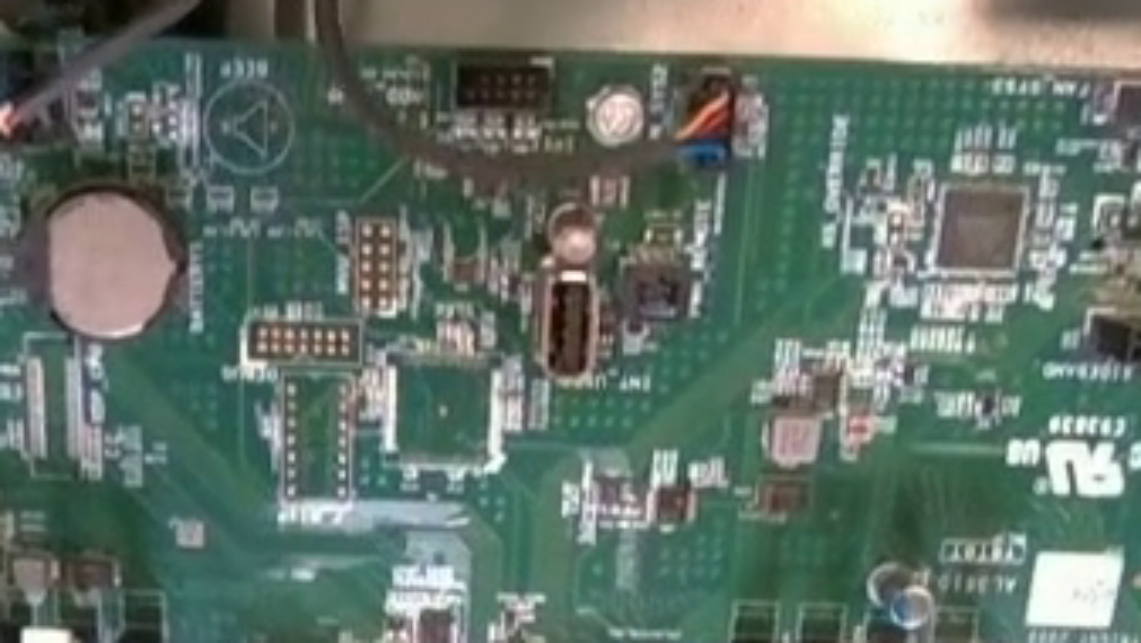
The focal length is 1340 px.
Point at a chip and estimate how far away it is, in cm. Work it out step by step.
Location: (983, 214)
Edges: (981, 187), (981, 272)
Apparent size = 272 − 187 = 85 px
True size ≈ 1.2 cm
Depth = focal length × true size ÷ apparent size = 1340 × 1.2 ÷ 85 = 18.9 cm
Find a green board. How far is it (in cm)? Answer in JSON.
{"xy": [336, 475], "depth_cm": 19.7}
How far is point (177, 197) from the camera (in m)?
0.186
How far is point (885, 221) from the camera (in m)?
0.184
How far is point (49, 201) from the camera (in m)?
0.183
